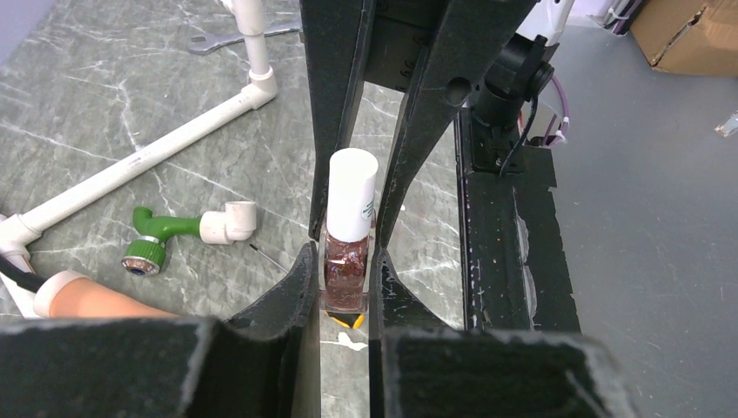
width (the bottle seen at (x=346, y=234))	17 mm.
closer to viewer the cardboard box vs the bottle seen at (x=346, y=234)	The bottle.
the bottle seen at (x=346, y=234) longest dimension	56 mm.
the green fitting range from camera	396 mm.
